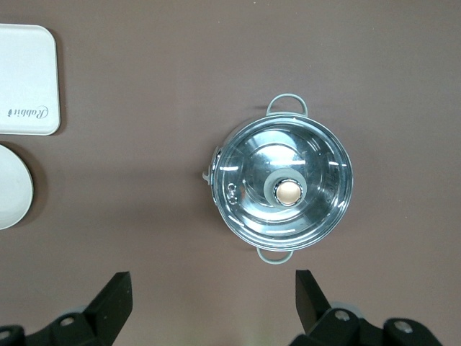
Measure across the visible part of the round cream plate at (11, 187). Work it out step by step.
Actual size ~ 14.9 cm
Opposite edges: (16, 155), (16, 223)
Size in pixels = 223 - 155 = 68 px
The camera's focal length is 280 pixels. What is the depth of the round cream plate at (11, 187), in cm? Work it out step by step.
Depth = focal length * actual size / size in pixels = 280 * 14.9 / 68 = 61.4 cm
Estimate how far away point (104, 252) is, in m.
0.642
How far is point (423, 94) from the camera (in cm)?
58.0
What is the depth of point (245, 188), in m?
0.532
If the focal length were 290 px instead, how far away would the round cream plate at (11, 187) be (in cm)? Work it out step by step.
Depth = focal length * actual size / size in pixels = 290 * 14.9 / 68 = 63.5 cm
